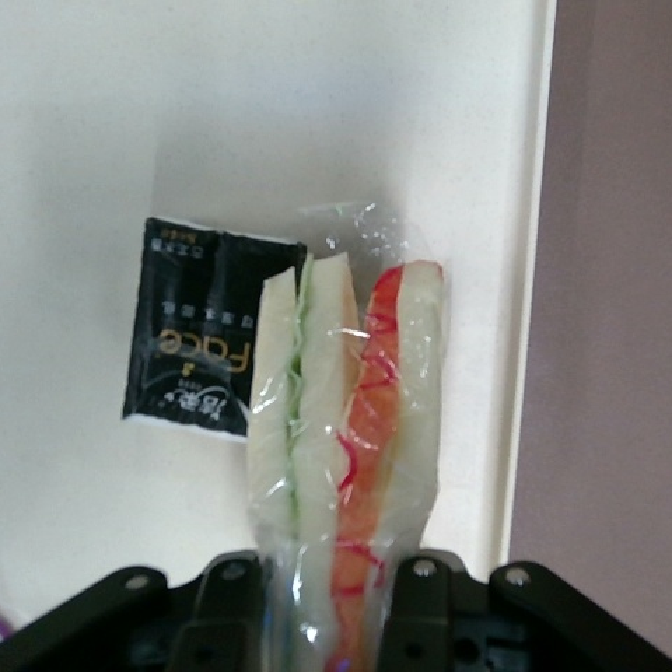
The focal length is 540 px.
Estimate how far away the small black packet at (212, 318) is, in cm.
18.9
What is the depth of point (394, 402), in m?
0.135
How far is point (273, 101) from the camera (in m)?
0.203
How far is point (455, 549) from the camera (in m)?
0.228
